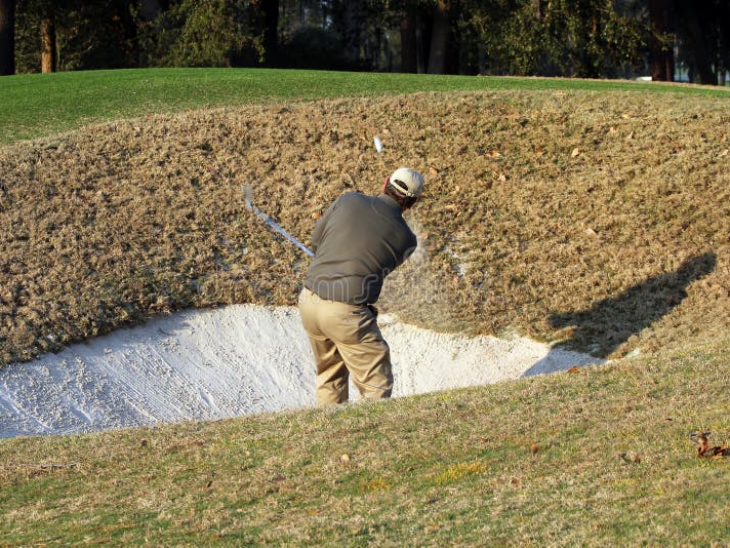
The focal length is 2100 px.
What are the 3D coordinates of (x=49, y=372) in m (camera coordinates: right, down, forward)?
(-3.03, 0.94, 20.19)

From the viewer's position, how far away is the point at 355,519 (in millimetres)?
10592

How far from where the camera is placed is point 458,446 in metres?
12.9

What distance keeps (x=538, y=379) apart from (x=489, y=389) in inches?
20.5

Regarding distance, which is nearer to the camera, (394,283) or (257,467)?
(257,467)

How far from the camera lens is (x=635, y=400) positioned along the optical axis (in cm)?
1426

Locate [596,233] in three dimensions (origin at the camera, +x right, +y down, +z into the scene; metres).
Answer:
(2.88, -0.50, 26.14)

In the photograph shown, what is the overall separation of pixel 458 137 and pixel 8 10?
2994 centimetres

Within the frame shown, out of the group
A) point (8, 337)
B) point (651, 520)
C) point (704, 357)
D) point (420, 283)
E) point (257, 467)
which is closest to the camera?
point (651, 520)

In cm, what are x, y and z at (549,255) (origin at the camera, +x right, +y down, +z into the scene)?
(223, -23, 2542)

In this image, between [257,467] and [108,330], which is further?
[108,330]

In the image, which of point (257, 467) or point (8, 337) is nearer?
point (257, 467)

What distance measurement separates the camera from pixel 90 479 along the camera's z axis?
12.9 metres

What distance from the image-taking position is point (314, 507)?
36.7ft

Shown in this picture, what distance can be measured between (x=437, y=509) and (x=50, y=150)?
19.3 m

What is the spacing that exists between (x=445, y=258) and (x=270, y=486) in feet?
45.2

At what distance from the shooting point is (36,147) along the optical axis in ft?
96.7

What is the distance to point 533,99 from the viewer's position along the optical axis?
109 ft

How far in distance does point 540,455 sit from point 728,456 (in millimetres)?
1274

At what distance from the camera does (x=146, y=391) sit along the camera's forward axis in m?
20.6

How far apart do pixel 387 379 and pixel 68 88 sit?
20.7m

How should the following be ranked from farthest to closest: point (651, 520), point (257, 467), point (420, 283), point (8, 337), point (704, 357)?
1. point (420, 283)
2. point (8, 337)
3. point (704, 357)
4. point (257, 467)
5. point (651, 520)

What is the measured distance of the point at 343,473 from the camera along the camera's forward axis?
40.0ft
